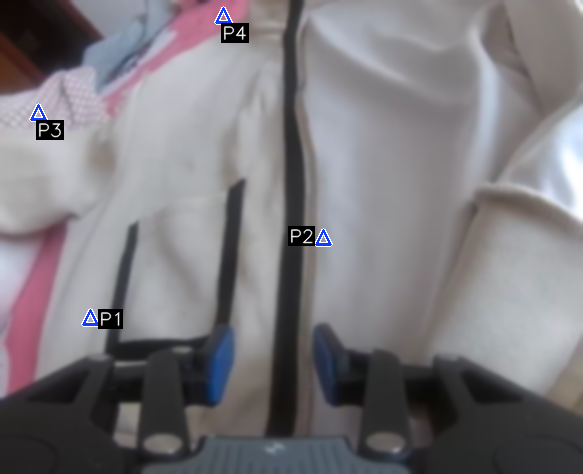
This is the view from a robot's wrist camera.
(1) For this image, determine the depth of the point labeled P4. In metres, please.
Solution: 0.508 metres
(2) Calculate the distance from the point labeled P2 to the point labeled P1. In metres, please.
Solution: 0.197 metres
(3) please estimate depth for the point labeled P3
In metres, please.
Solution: 0.424 metres
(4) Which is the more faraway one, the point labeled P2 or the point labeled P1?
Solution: the point labeled P1
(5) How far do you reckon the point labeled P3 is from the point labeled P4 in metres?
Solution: 0.309 metres
